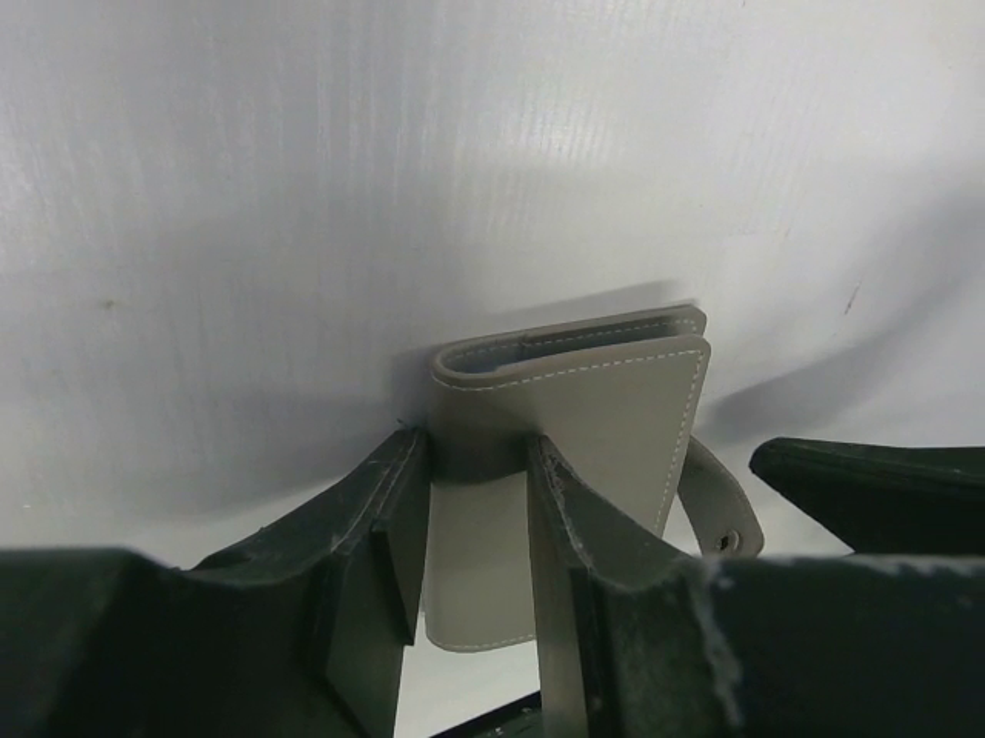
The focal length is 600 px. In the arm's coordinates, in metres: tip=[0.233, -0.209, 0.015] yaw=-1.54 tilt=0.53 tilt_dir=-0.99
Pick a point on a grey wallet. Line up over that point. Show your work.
Grey wallet: pixel (607, 385)
Going straight down, the gripper lands at: (480, 440)
Error right in the image ≈ 0.030 m
Error up in the image ≈ 0.012 m
Image right, in the arm's axes = (cos(yaw), sin(yaw)) = (cos(-1.54), sin(-1.54)) = (0.031, -1.000)
Image up, in the arm's axes = (-sin(yaw), cos(yaw)) = (1.000, 0.031)
Move = error right × image right + error up × image up = 0.030 × (0.031, -1.000) + 0.012 × (1.000, 0.031) = (0.013, -0.030) m
Goal = tip + move = (0.233, -0.209) + (0.013, -0.030) = (0.246, -0.239) m
Distance to move = √(0.013² + (-0.030)²) = 0.033 m
Lined up to begin with (within 0.02 m)? 0.033 ≥ 0.02, so no
